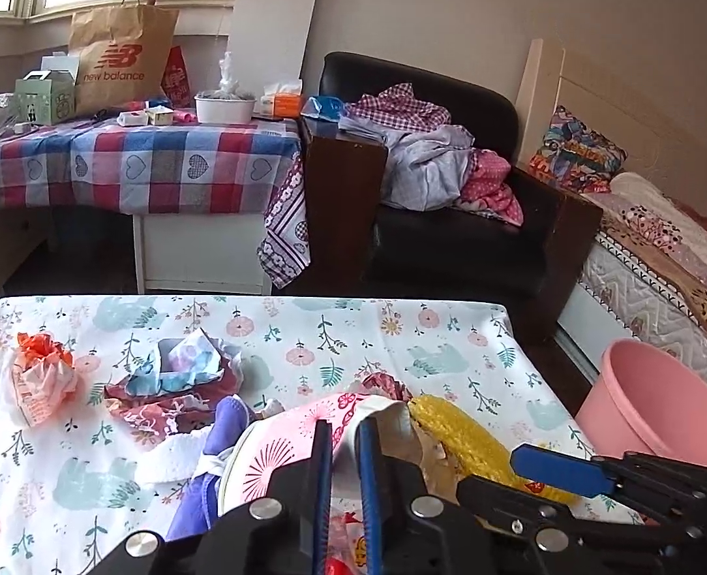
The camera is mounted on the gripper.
- Depth order question: does pixel [336, 166] come after pixel [571, 495] going away from the camera?
= yes
- Is pixel [7, 302] nearer the camera than pixel [475, 24], or is it the reverse?
= pixel [7, 302]
- If I drew a straight line from pixel [7, 302] to pixel [336, 166], how long would it be in centimeters? Digits only.
= 72.9
- Estimate the distance between the camera and pixel [186, 177]. (in centimeters) Digits only.
= 85.0
